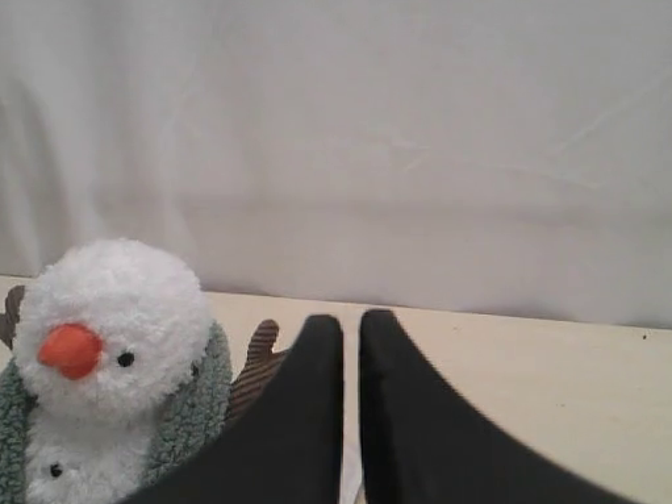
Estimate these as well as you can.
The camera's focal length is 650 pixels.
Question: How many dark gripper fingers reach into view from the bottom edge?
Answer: There are two dark gripper fingers.

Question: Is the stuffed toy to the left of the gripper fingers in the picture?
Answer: Yes, it's on the left

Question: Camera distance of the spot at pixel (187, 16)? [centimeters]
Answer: 66.7

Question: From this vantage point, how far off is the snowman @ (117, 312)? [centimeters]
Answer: 33.7

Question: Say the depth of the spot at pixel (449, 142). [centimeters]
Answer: 66.4

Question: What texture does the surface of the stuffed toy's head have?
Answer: Fluffy and fuzzy

